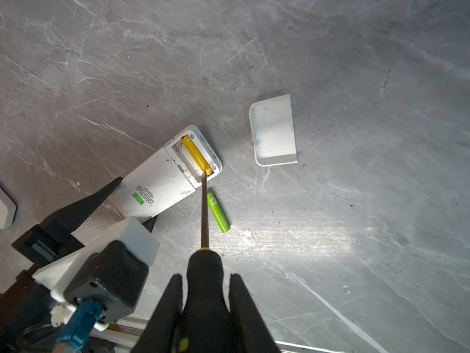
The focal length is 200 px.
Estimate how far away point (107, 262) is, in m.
0.106
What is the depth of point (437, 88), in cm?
14.4
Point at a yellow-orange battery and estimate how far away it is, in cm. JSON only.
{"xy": [195, 151], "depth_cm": 19.7}
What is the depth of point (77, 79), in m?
0.259
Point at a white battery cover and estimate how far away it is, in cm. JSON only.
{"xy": [273, 131], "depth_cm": 18.5}
